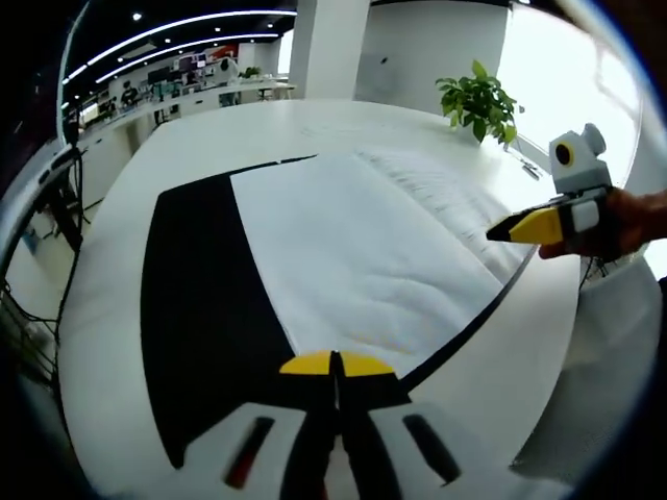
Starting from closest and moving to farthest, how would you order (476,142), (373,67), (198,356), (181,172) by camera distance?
(198,356)
(181,172)
(476,142)
(373,67)

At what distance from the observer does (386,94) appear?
8.362ft

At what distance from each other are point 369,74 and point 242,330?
12.164 feet

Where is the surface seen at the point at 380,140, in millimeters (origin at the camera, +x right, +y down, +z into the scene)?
(100, -247, 442)

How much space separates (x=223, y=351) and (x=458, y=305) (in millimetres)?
173

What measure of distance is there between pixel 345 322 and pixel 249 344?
0.211 feet

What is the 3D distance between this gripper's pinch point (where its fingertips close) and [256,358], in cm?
5.2

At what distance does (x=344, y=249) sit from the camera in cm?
18.5

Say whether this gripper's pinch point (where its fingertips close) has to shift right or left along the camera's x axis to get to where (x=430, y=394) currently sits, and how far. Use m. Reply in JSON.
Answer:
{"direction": "right", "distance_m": 0.057}

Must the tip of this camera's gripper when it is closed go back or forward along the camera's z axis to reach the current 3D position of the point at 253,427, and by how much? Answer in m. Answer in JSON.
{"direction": "back", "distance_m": 0.068}

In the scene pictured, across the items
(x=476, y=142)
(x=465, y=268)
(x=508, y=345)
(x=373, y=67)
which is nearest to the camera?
(x=508, y=345)

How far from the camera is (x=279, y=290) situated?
0.499 ft

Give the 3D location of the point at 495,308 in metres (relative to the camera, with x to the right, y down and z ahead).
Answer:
(0.146, 0.054, 0.158)

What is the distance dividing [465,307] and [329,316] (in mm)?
109

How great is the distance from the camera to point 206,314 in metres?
0.13

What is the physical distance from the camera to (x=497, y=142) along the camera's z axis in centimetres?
69.5

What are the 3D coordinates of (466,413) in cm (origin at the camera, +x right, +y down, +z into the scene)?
(8.7, 10.9, 9.7)

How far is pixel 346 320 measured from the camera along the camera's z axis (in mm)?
140

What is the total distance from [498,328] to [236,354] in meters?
0.21

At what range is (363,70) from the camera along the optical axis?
2.58m

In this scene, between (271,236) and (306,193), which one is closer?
(271,236)

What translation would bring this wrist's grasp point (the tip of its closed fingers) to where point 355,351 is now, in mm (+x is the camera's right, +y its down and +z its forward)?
(9, 4, 10)

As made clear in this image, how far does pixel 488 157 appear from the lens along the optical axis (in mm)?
579

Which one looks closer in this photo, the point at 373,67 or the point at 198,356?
the point at 198,356

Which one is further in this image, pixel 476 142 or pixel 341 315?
pixel 476 142

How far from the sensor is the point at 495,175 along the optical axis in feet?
1.45

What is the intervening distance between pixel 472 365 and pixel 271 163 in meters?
0.34
